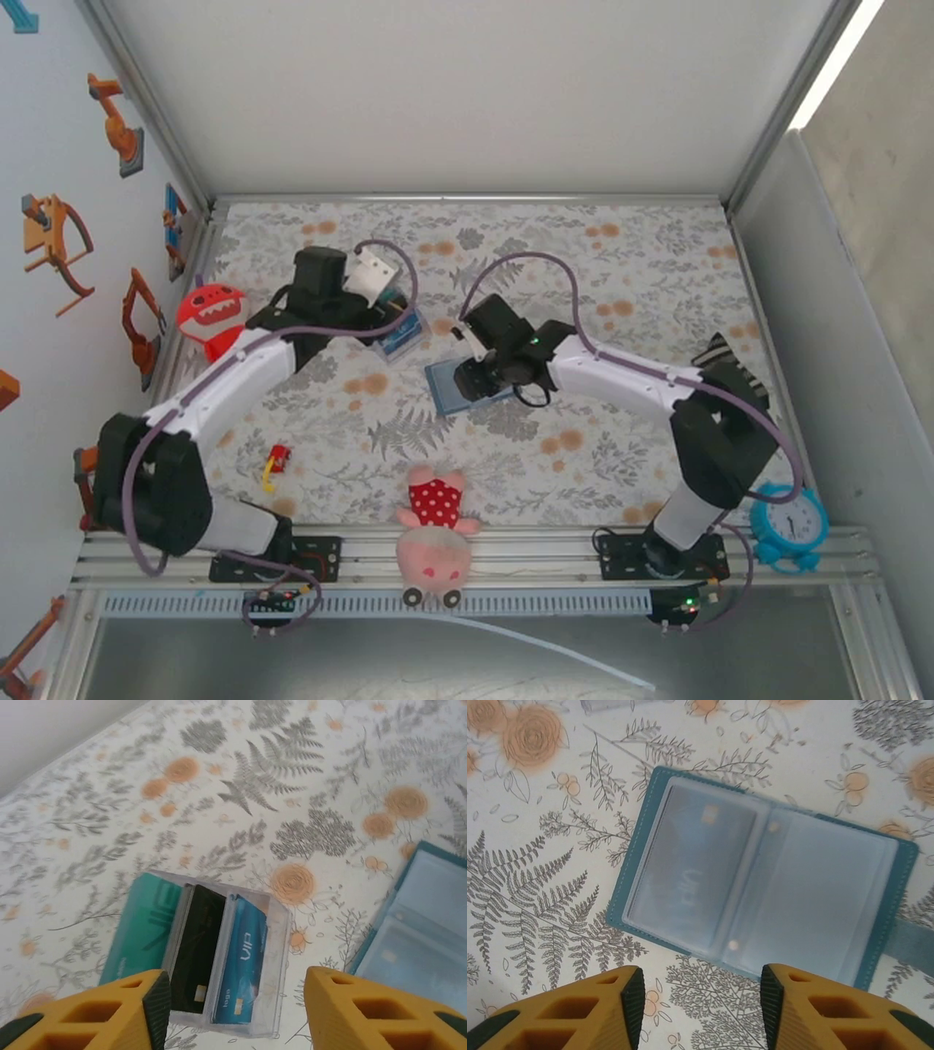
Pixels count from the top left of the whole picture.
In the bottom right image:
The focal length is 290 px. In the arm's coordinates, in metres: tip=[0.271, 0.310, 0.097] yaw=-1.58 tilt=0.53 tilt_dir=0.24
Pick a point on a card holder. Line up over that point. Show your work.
Card holder: pixel (759, 882)
Where the gripper would land: (721, 939)
Offset right in the image ~ 0.022 m
Offset up in the image ~ 0.033 m
Image right, in the arm's axes = (cos(yaw), sin(yaw)) = (cos(-1.58), sin(-1.58)) = (-0.009, -1.000)
Image up, in the arm's axes = (-sin(yaw), cos(yaw)) = (1.000, -0.009)
Move = offset right * image right + offset up * image up = 0.022 * (-0.009, -1.000) + 0.033 * (1.000, -0.009) = (0.033, -0.022) m
Goal = tip + move = (0.271, 0.310) + (0.033, -0.022) = (0.304, 0.288) m
Distance to move = sqrt(0.033**2 + (-0.022)**2) = 0.040 m
Lined up before moving (within 0.02 m)? 0.040 >= 0.02, so no
